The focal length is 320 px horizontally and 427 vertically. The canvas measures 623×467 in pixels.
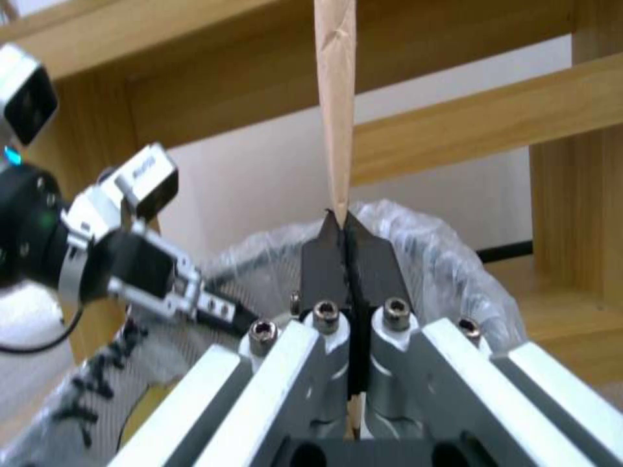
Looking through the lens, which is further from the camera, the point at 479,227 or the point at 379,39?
the point at 479,227

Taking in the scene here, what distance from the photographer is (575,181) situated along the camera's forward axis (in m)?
0.729

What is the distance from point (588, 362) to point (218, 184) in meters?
1.206

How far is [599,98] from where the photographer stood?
21.89 inches

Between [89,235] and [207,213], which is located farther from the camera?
[207,213]

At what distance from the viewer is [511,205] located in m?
1.193

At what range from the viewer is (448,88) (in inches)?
43.69

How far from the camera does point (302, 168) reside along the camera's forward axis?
4.049 feet

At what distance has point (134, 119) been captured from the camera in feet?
3.106

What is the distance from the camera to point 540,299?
0.724m

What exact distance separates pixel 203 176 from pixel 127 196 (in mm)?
1111

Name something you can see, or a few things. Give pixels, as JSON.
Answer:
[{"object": "stick", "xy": [336, 104]}]

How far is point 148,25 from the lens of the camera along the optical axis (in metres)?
0.593

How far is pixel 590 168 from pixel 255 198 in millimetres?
1037

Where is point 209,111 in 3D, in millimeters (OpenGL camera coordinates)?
(-307, 267, -917)

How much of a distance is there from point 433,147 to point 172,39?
0.532 m

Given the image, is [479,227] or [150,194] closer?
[150,194]

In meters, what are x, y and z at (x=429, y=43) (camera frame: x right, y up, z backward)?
(0.310, 0.380, -0.832)
